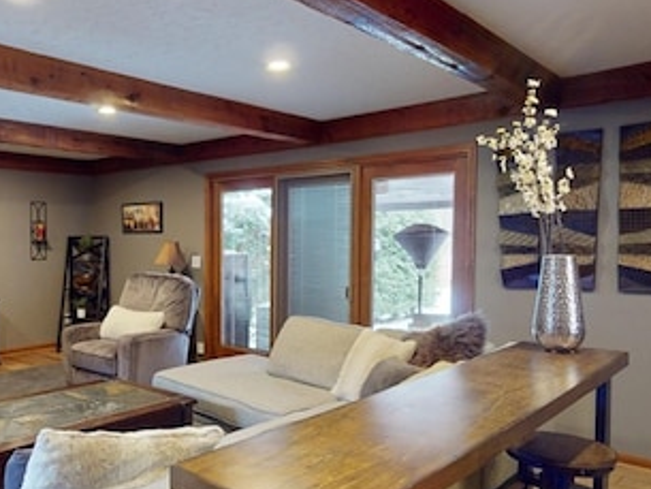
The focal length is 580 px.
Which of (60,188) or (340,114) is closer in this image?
(340,114)

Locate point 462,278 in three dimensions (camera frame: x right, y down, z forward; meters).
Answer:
(0.90, 0.25, 4.35)

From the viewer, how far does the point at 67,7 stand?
234 cm

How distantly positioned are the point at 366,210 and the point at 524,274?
1.30 m

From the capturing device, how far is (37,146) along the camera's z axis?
189 inches

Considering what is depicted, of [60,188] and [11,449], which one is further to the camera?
[60,188]

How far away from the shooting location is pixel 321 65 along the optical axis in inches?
134

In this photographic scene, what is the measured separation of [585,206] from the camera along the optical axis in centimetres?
392

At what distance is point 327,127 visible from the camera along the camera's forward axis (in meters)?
5.02

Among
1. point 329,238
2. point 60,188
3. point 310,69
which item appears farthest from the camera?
point 60,188

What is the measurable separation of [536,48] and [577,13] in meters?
0.49

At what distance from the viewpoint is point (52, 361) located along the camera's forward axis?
576 cm

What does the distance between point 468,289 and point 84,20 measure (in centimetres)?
307

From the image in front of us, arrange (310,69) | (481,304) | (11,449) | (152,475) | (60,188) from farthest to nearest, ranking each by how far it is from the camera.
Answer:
1. (60,188)
2. (481,304)
3. (310,69)
4. (11,449)
5. (152,475)

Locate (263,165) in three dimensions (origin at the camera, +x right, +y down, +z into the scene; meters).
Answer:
(-0.64, -0.74, 5.46)

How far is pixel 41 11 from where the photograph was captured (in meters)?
2.37

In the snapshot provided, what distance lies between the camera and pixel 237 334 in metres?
5.77

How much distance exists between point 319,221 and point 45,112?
96.5 inches

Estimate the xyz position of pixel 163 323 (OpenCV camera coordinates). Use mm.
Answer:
(-1394, 666, 4670)

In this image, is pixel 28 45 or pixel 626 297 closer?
pixel 28 45

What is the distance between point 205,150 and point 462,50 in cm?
353

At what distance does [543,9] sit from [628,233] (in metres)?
1.65

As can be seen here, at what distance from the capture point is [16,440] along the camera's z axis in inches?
84.2
